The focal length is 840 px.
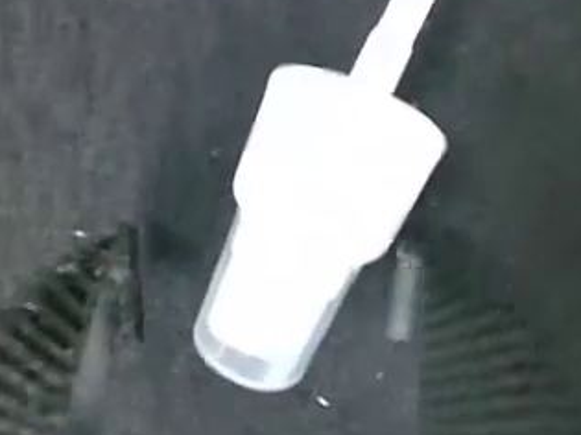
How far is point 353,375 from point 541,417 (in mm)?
47

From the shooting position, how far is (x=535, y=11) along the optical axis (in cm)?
11.4

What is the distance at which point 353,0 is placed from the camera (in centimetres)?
11.1

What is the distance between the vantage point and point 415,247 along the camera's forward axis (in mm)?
124

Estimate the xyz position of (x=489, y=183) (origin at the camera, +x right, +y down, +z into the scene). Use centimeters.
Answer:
(2.9, -0.5, 12.4)

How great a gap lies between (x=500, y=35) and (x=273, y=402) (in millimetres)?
67

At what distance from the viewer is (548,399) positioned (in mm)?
96

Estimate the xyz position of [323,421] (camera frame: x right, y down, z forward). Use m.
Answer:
(0.005, 0.033, 0.141)

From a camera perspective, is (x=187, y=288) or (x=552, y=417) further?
(x=187, y=288)

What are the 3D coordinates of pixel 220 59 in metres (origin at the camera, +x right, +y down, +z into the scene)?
(-0.010, -0.022, 0.114)

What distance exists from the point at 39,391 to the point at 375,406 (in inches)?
2.45

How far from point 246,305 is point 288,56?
3.5 centimetres

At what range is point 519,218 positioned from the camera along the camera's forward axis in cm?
12.7

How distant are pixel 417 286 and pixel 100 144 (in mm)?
48

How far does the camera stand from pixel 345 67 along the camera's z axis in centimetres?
11.5

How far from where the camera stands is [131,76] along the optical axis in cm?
11.4

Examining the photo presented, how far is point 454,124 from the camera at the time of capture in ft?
0.394

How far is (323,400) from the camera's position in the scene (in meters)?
0.139

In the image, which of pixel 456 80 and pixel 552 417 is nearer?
pixel 552 417

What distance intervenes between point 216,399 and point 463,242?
0.153 ft
